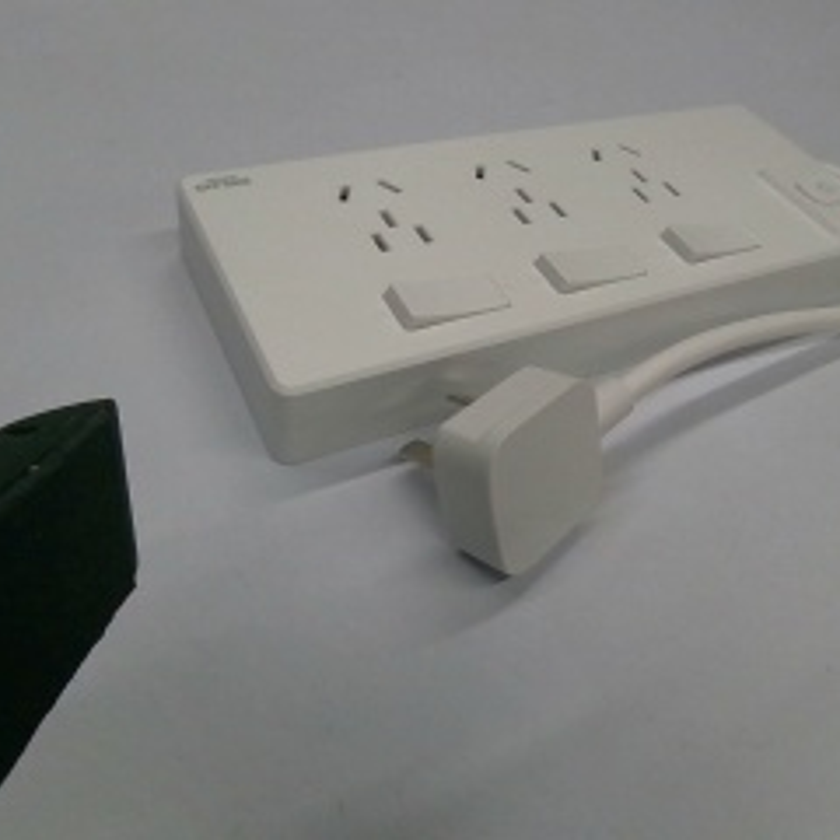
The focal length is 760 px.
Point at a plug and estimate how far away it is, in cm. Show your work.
Location: (512, 456)
Opposite edges: (445, 524), (597, 418)
Size in the image = √((597 - 445)² + (524 - 418)²) = 185 px
Actual size ≈ 4.0 cm
Depth = focal length · actual size / size in the image = 760 · 4.0 / 185 = 16.4 cm
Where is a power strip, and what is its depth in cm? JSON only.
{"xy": [407, 271], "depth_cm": 19.5}
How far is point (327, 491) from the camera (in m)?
0.178
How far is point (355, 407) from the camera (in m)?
0.176
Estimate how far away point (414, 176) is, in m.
0.223
